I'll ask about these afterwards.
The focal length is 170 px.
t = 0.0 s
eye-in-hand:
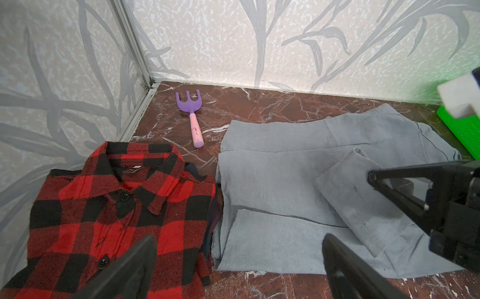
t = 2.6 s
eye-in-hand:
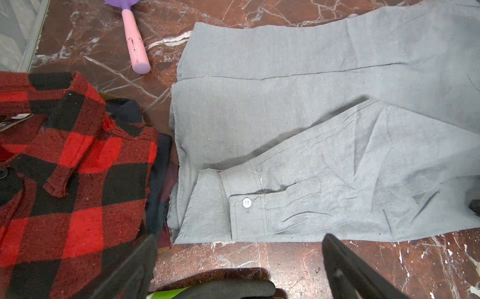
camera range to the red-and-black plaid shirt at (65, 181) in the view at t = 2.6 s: 0.17 m
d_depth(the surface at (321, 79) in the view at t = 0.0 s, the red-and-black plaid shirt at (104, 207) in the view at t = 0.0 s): 0.33 m
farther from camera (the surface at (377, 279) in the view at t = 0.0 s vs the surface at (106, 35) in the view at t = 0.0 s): The surface at (106, 35) in the view at t = 0.0 s
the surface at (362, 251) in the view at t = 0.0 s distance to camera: 0.31 m
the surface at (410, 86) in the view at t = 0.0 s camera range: 0.59 m
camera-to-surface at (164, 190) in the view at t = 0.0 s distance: 0.28 m
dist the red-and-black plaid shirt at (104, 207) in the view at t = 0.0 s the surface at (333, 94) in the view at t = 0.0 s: 0.72 m
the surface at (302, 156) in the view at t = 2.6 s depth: 0.26 m
